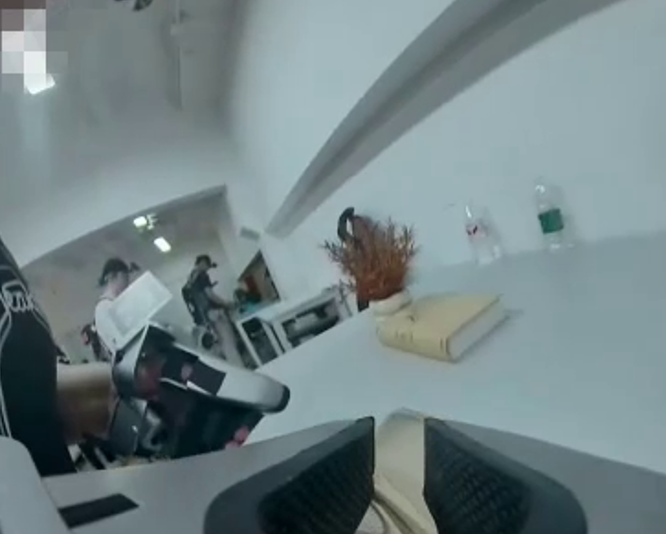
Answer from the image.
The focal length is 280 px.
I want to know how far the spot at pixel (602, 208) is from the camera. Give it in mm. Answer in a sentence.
The estimated depth of the spot at pixel (602, 208) from the camera is 494 mm.
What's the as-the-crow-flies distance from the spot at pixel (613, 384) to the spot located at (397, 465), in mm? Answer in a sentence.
Between the spot at pixel (613, 384) and the spot located at (397, 465), the distance is 223 mm.
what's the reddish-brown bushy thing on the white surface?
it looks like a dried plant in a small pale pot.
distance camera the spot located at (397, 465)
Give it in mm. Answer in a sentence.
The camera is separated from the spot located at (397, 465) by 176 mm.
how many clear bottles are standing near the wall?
there are two clear bottles.
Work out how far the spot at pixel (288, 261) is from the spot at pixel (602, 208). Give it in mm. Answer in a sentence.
Taking depth into account, the spot at pixel (288, 261) and the spot at pixel (602, 208) are 2752 mm apart.
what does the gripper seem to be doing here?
holding or grasping something cream-colored
